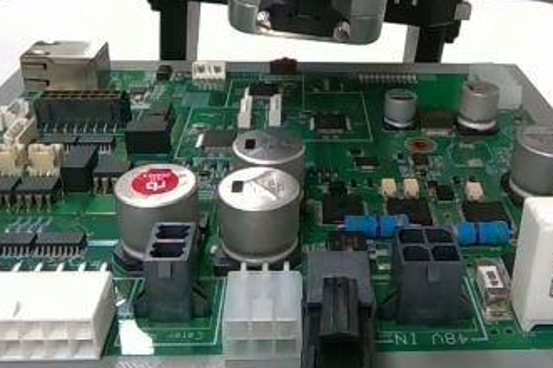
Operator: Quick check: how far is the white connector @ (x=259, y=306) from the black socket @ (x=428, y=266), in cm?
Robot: 3.1 cm
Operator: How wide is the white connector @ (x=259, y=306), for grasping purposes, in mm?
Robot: 14 mm
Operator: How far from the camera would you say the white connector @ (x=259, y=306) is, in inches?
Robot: 4.5 in
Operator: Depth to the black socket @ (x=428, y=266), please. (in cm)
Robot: 11.8 cm
